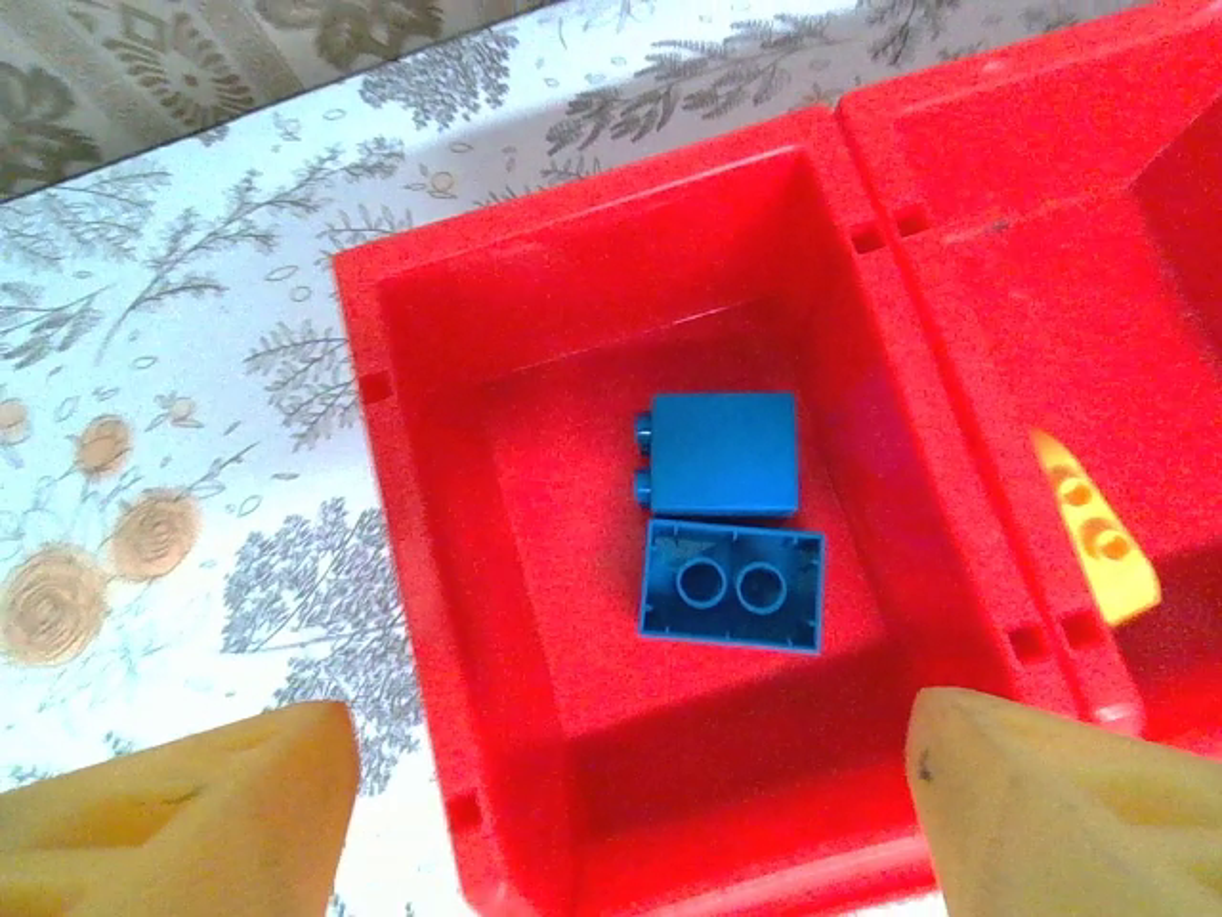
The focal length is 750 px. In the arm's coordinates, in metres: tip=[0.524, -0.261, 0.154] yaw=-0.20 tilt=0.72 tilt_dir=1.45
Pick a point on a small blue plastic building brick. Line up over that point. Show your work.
Small blue plastic building brick: at (722, 583)
Going straight down, the gripper lands at: (661, 690)
Gap right in the picture ≈ 0.018 m
Gap up in the picture ≈ 0.028 m
Picture right, in the arm's axes = (cos(yaw), sin(yaw)) = (cos(-0.20), sin(-0.20)) = (0.980, -0.199)
Picture up, in the arm's axes = (-sin(yaw), cos(yaw)) = (0.199, 0.980)
Move = gap right · picture right + gap up · picture up = 0.018 · (0.980, -0.199) + 0.028 · (0.199, 0.980) = (0.023, 0.024) m
Goal = tip + move = (0.524, -0.261) + (0.023, 0.024) = (0.547, -0.237) m
Distance to move = √(0.023² + 0.024²) = 0.033 m
Lined up before moving (within 0.02 m)? 0.033 ≥ 0.02, so no
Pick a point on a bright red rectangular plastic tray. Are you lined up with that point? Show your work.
Bright red rectangular plastic tray: at (631, 774)
Going straight down, the gripper lands at: (661, 690)
Gap right in the picture ≈ -0.010 m
Gap up in the picture ≈ -0.023 m
Picture right, in the arm's axes = (cos(yaw), sin(yaw)) = (cos(-0.20), sin(-0.20)) = (0.980, -0.199)
Picture up, in the arm's axes = (-sin(yaw), cos(yaw)) = (0.199, 0.980)
Move = gap right · picture right + gap up · picture up = -0.010 · (0.980, -0.199) + (-0.023) · (0.199, 0.980) = (-0.014, -0.021) m
Goal = tip + move = (0.524, -0.261) + (-0.014, -0.021) = (0.510, -0.282) m
Distance to move = √((-0.014)² + (-0.021)²) = 0.025 m
Lined up (within 0.02 m)? 0.025 ≥ 0.02, so no
